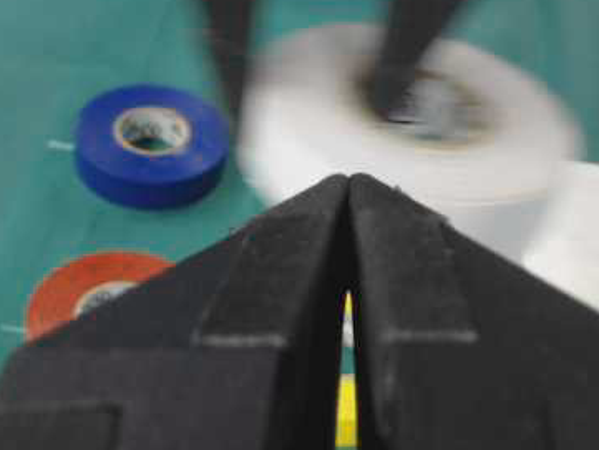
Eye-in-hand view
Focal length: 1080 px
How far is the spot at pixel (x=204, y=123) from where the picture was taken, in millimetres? approx. 535mm
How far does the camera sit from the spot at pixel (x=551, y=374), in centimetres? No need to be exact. approx. 9cm
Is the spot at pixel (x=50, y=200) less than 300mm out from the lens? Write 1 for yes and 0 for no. 0
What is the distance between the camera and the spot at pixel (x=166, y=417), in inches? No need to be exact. approx. 3in
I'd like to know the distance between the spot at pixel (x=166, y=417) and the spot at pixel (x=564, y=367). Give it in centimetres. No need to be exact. approx. 3cm
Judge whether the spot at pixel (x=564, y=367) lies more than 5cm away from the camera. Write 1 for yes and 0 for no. 1
